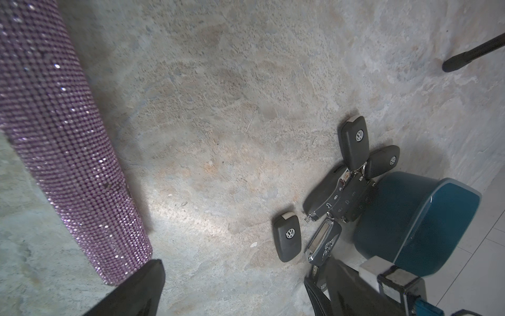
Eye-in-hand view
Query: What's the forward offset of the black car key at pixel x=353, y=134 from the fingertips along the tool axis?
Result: Approximately 13.3 cm.
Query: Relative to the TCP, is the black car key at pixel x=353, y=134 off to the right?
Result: yes
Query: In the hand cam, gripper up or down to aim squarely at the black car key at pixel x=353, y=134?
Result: It's up.
